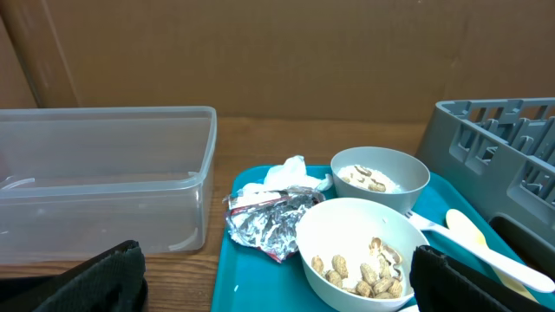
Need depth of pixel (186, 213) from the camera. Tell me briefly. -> Its depth is about 10.3 inches.
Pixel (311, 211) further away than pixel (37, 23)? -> no
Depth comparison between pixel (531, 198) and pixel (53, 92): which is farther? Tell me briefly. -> Looks like pixel (53, 92).
